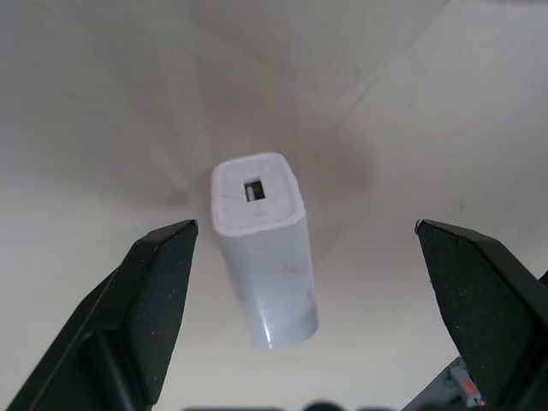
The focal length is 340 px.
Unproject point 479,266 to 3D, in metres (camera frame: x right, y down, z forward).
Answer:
(0.044, 0.013, 0.072)

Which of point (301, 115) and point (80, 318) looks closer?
point (80, 318)

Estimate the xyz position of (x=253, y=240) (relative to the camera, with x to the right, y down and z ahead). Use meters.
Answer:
(-0.005, 0.008, 0.078)

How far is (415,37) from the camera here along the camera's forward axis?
0.285 feet

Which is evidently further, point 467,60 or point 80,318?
point 467,60

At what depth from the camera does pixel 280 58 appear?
84 mm

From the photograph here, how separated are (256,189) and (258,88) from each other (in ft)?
0.087

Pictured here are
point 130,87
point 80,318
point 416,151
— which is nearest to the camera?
point 80,318

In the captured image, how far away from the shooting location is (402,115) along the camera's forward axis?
10.0cm

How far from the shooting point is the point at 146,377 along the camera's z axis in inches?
2.59

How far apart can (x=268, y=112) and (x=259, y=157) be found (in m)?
0.014

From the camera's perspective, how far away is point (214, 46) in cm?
8.0

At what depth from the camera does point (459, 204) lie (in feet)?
0.411

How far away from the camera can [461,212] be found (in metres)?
0.128

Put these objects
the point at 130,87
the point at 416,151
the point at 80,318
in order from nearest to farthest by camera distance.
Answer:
the point at 80,318 < the point at 130,87 < the point at 416,151

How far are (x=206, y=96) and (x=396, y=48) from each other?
0.051 metres

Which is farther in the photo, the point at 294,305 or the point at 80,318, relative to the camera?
the point at 294,305

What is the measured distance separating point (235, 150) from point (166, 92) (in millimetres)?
24

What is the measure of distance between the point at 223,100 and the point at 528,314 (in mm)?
81

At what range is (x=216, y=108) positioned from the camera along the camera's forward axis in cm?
9.0

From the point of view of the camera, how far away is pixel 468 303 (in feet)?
0.251

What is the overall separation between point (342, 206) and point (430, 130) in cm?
3.7

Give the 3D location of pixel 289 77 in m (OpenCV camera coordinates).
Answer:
(0.004, -0.033, 0.088)
